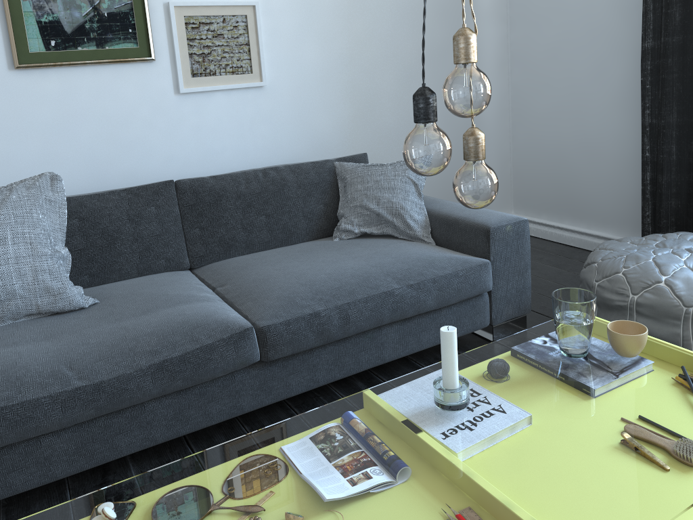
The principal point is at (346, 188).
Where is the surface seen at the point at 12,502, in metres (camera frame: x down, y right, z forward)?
(0.87, -0.93, 1.65)

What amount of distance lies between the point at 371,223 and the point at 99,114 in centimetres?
128

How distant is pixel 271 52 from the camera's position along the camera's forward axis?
117 inches

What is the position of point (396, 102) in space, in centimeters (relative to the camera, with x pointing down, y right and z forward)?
(-49, 28, 338)

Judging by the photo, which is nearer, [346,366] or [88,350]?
[88,350]

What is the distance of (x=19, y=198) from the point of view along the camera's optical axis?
2.01 metres

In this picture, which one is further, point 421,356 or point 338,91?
point 338,91

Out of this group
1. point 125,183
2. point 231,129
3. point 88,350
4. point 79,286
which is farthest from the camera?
point 231,129

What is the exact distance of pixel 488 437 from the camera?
1058 centimetres

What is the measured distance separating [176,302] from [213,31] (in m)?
1.38

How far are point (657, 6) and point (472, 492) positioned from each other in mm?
9527

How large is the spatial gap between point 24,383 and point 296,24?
2.06m

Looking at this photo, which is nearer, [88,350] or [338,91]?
[88,350]

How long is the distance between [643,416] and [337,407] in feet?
18.3

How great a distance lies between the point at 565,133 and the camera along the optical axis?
3.47m

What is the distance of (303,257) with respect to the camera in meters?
2.39

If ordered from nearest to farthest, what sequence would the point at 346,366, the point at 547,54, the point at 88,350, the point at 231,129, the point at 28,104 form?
the point at 88,350 < the point at 346,366 < the point at 28,104 < the point at 231,129 < the point at 547,54

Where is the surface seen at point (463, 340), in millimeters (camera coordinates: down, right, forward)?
(616, 475, 2425)

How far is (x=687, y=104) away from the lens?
2.69 metres

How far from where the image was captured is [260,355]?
1.85m

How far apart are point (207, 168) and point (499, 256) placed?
1431 mm

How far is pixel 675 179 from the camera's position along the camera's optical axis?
9.12ft

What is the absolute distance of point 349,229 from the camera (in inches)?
103
